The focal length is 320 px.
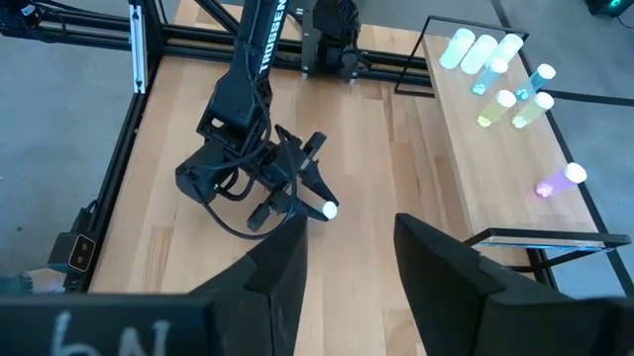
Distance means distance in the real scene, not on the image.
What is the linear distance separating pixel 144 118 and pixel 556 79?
107.81 inches

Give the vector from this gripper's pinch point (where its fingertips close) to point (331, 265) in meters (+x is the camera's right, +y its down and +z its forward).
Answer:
(0.015, 0.128, 0.401)

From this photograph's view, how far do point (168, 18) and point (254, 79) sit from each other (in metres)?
0.508

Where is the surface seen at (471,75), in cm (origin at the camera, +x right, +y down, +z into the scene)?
(27.9, -17.8, 56.3)

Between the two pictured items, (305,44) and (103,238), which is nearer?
(103,238)

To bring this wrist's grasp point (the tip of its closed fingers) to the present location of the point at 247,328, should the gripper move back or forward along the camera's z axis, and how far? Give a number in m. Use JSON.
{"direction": "back", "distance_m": 0.061}

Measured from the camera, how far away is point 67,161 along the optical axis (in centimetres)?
136.6

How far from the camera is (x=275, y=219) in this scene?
0.535m

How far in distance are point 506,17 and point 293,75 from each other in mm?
2704

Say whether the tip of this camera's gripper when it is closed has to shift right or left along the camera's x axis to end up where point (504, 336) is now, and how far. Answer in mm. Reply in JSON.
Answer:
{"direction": "right", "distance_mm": 21}

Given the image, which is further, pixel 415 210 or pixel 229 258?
pixel 415 210

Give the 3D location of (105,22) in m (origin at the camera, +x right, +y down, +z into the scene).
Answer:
(-0.437, -0.318, 0.653)

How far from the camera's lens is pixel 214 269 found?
0.478m

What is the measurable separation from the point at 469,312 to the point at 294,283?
0.136 feet

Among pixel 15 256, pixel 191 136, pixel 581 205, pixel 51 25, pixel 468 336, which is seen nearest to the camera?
pixel 468 336

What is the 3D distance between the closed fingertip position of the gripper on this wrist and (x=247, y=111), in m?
0.323

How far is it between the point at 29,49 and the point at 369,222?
202.9 cm

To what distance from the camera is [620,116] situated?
2202 millimetres

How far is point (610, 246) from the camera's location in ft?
1.349

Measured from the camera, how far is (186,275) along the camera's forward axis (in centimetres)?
46.8

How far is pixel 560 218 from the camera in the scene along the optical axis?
44.6 centimetres

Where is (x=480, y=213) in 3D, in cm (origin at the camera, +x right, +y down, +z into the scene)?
(22.5, 5.2, 42.8)

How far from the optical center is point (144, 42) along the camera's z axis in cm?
58.8

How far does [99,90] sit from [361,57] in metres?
1.467

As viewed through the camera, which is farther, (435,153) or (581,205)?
(435,153)

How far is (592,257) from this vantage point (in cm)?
160.4

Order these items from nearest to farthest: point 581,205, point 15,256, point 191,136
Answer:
point 581,205 < point 191,136 < point 15,256
